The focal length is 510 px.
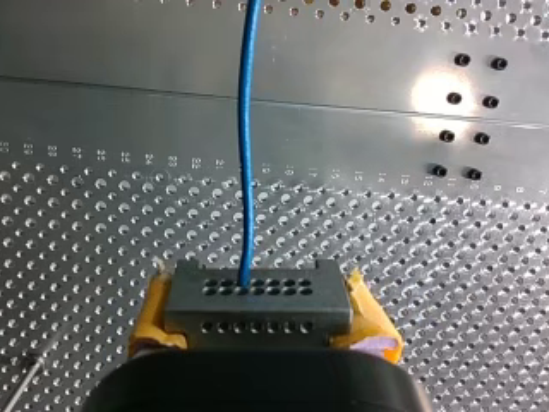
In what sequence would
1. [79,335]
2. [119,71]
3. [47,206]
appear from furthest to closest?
[79,335] → [47,206] → [119,71]

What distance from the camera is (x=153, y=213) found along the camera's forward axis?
1.465 feet

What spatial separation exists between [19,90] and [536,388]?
21.61 inches

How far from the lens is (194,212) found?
44.9 cm

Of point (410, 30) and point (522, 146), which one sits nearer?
point (410, 30)

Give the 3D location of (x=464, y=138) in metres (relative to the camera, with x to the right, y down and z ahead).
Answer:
(0.158, -0.057, 0.444)

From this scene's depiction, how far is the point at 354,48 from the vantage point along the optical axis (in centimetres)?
41.8

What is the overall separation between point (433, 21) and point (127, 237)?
30.8 centimetres

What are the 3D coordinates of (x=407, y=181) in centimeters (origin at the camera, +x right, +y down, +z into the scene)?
(11.4, -2.1, 45.2)

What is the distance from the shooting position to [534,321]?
1.634ft

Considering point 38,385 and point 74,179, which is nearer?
point 74,179

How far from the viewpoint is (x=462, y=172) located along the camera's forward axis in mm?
452

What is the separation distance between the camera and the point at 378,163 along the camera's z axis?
446 millimetres

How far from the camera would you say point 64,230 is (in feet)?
1.462

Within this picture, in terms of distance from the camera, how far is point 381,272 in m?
0.474

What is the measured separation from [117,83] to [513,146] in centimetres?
33.3

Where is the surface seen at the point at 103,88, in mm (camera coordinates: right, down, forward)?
(-138, -95, 415)

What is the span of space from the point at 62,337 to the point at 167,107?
0.238m

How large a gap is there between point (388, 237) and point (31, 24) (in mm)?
343

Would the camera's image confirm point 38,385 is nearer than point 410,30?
No

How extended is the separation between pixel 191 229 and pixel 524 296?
313 millimetres

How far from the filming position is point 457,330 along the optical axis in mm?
497

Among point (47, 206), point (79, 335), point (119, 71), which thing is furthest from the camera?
point (79, 335)
